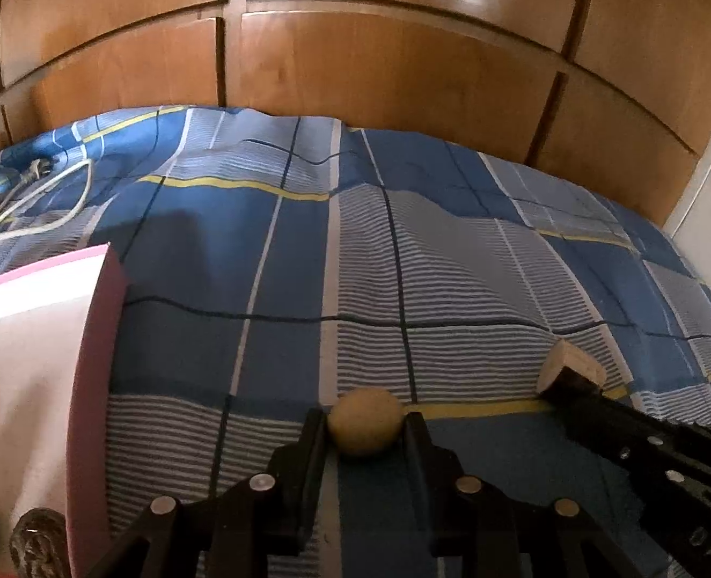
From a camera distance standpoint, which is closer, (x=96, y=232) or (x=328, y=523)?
(x=328, y=523)

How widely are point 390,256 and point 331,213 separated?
0.059 m

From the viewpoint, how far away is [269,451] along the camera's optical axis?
107 millimetres

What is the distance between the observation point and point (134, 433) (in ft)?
0.322

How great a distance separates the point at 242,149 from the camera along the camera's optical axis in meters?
0.231

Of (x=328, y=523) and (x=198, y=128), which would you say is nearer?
(x=328, y=523)

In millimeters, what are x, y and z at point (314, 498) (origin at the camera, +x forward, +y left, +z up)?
(75, 12, -56)

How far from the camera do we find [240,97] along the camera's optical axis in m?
0.316

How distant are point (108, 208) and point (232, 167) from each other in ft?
0.323

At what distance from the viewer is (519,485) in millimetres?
104

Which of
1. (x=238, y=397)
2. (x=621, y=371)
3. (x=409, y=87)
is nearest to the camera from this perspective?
(x=238, y=397)

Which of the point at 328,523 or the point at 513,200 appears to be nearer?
the point at 328,523

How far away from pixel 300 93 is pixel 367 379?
325 mm

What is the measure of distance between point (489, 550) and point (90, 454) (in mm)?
128

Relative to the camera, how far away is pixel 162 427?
0.103 meters

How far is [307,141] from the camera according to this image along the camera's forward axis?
0.271 m

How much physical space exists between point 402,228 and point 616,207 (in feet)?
1.291

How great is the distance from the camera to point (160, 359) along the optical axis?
125 millimetres

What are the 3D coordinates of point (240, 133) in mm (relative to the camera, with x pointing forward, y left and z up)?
(261, 102, 143)

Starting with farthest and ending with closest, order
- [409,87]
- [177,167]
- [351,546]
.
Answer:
[409,87] → [177,167] → [351,546]

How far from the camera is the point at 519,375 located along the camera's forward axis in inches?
5.62

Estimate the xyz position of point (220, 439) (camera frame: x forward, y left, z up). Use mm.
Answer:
(106, 51, -54)

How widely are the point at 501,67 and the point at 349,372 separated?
14.94 inches
